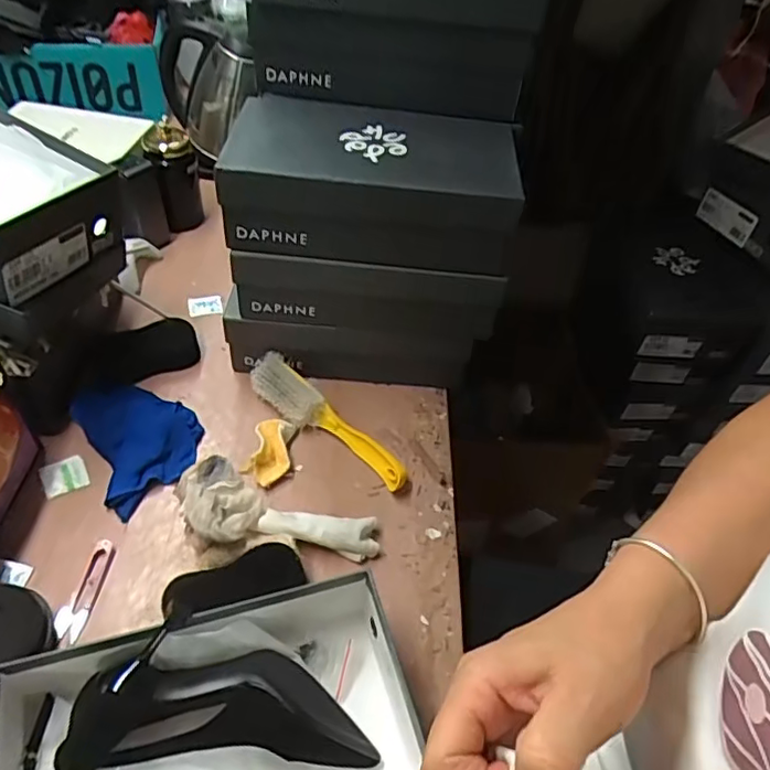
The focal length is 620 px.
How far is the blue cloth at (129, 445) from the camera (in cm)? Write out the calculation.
Edge pixels: (92, 387), (171, 484)
Physical size across the view ≈ 14.1 cm
Size in the image = √((171 - 92)² + (484 - 387)²) = 125 px
Distance from the camera = focal length · physical size / size in the image = 620 · 14.1 / 125 = 69.9 cm
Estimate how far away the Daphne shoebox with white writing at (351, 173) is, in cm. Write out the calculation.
Edge pixels: (215, 169), (523, 199)
Physical size across the view ≈ 33.0 cm
Size in the image = √((523 - 215)² + (199 - 169)²) = 309 px
Distance from the camera = focal length · physical size / size in the image = 620 · 33.0 / 309 = 66.2 cm
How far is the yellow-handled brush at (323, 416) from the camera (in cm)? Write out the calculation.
Edge pixels: (255, 362), (400, 491)
Physical size across the view ≈ 22.6 cm
Size in the image = √((400 - 255)² + (491 - 362)²) = 194 px
Distance from the camera = focal length · physical size / size in the image = 620 · 22.6 / 194 = 72.2 cm
